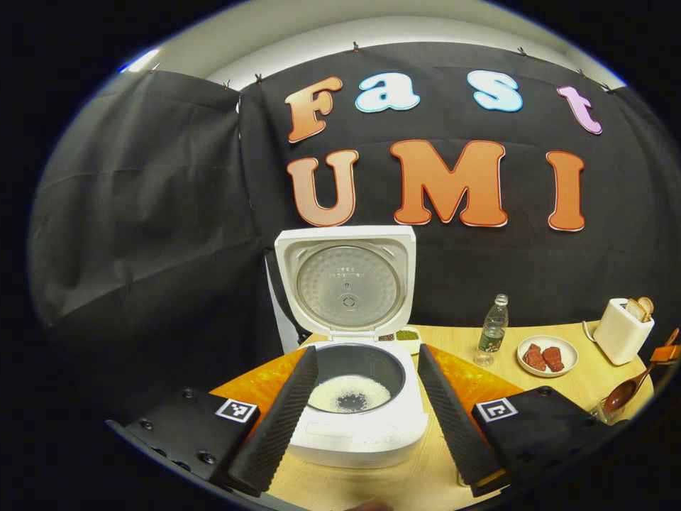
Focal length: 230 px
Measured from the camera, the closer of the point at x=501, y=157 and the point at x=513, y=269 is the point at x=501, y=157.
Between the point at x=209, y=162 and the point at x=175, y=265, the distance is 491 mm.
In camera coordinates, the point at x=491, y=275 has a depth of 590 mm.
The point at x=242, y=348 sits 915 mm from the camera.
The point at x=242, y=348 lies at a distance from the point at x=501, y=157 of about 1303 mm.
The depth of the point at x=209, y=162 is 763 mm.
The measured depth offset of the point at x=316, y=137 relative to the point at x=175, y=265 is 144 mm.
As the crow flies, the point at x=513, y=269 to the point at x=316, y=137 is 877 mm.
